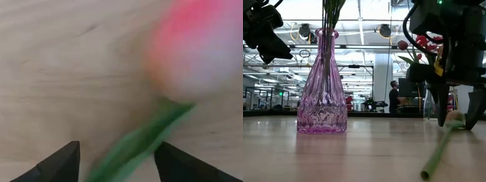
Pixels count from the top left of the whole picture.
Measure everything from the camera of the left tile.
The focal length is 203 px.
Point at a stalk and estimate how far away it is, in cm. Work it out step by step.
Location: (133, 150)
Edges: (113, 146), (135, 168)
Apparent size = sqrt((135 - 113)^2 + (168 - 146)^2) = 31 px
True size: about 1.5 cm
Depth = focal length * true size / apparent size = 203 * 1.5 / 31 = 9.8 cm
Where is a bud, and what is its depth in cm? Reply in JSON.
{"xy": [206, 44], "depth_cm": 7.7}
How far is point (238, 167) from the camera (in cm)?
9.1
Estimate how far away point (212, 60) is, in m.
0.079
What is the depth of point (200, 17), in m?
0.075
